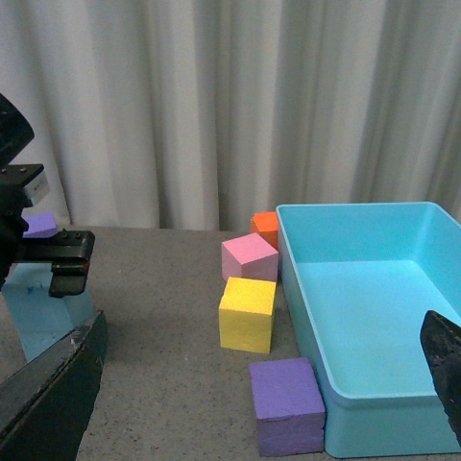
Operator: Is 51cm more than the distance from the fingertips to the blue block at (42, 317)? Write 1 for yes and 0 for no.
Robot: 1
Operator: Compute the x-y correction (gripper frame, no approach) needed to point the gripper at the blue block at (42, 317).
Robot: left 19.2cm, then down 19.3cm
